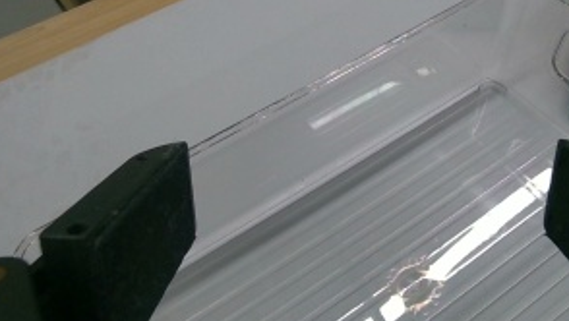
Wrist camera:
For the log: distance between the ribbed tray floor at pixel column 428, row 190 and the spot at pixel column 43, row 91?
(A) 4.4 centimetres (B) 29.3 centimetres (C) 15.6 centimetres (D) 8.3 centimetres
(B) 29.3 centimetres
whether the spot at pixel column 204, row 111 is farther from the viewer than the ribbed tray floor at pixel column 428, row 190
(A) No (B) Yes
(B) Yes
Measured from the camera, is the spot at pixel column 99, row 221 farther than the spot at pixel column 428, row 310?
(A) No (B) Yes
(A) No
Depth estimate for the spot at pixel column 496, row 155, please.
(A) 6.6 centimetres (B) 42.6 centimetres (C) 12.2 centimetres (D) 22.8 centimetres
(D) 22.8 centimetres
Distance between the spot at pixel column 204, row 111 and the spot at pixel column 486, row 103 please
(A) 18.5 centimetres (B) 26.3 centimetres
(A) 18.5 centimetres
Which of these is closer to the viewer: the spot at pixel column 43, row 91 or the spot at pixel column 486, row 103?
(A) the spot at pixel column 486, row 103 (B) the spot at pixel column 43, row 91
(A) the spot at pixel column 486, row 103
